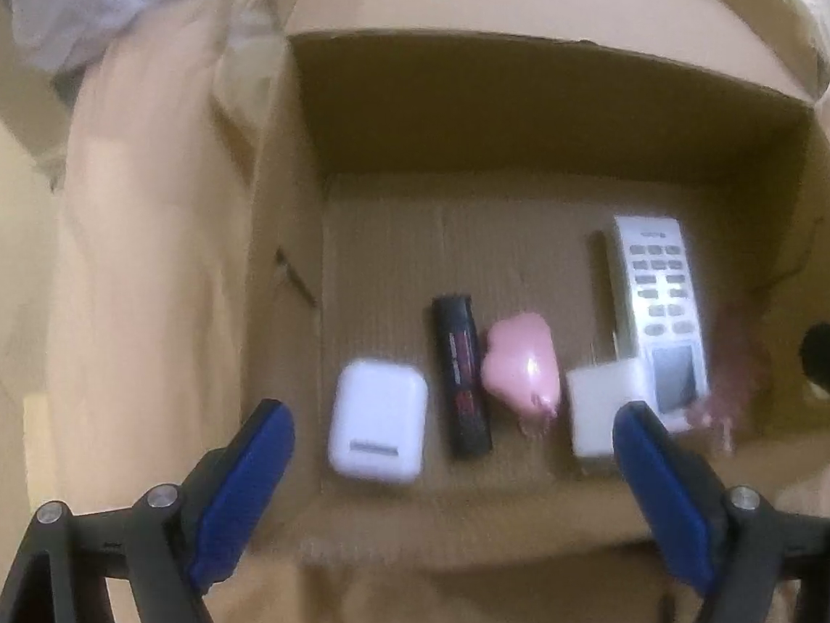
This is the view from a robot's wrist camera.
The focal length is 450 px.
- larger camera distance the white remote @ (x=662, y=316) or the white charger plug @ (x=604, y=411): the white remote
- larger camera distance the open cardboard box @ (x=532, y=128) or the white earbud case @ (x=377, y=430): the open cardboard box
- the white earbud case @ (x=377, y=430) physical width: 4.4 centimeters
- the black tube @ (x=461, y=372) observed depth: 21.2 centimeters
